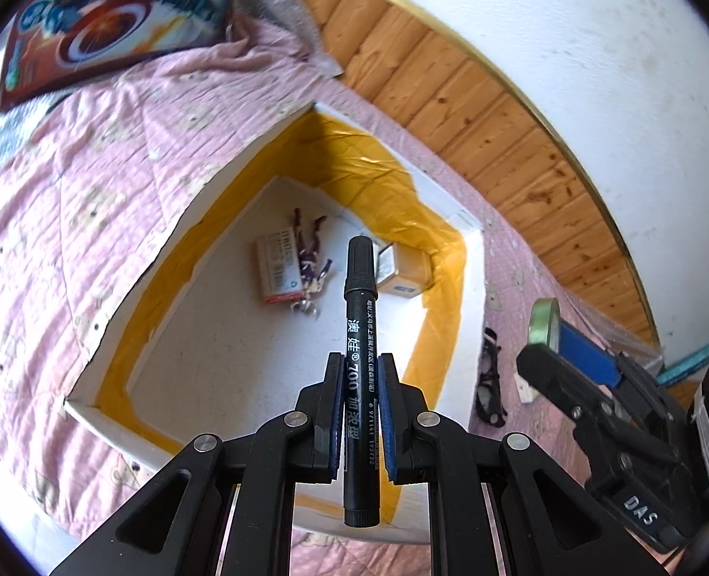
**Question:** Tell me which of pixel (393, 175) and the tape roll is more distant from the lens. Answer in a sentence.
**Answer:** The farther one is pixel (393, 175).

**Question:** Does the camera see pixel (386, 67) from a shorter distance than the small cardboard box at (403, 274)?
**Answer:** No.

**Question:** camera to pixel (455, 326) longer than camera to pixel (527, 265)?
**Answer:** No.

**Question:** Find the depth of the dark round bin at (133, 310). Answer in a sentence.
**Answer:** The camera can't see the dark round bin from here.

